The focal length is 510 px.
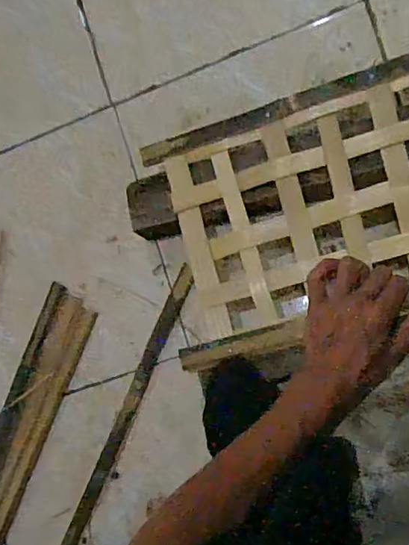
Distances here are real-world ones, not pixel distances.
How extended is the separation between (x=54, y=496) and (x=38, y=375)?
0.481ft

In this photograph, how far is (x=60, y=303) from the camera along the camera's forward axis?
636 millimetres

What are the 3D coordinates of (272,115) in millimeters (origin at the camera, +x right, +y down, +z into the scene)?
(70, -151, 539)

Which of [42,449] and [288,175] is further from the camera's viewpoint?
[42,449]

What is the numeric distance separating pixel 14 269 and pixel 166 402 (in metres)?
0.249

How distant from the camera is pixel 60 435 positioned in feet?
2.029

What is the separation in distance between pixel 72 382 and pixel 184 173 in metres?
0.277

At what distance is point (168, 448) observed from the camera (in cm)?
59.2

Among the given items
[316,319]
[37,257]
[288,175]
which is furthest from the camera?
[37,257]

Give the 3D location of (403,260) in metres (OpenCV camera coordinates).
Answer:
(0.190, -0.011, 0.475)

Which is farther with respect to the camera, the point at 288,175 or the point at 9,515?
the point at 9,515

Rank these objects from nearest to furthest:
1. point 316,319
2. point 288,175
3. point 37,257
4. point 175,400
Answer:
point 316,319, point 288,175, point 175,400, point 37,257

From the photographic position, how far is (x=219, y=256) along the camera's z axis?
1.767 ft

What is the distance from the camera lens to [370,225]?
1.629 ft

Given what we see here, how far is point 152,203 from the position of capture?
1.897 ft

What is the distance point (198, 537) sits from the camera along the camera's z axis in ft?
1.244

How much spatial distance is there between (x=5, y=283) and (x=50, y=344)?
100mm

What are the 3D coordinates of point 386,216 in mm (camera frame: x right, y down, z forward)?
(178, -54, 495)

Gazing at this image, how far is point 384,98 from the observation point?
0.506 metres

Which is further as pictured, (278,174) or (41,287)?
(41,287)

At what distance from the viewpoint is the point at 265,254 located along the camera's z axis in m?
0.527

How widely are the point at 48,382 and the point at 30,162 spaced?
0.828 feet

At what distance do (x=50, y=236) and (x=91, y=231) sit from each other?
5.2 cm
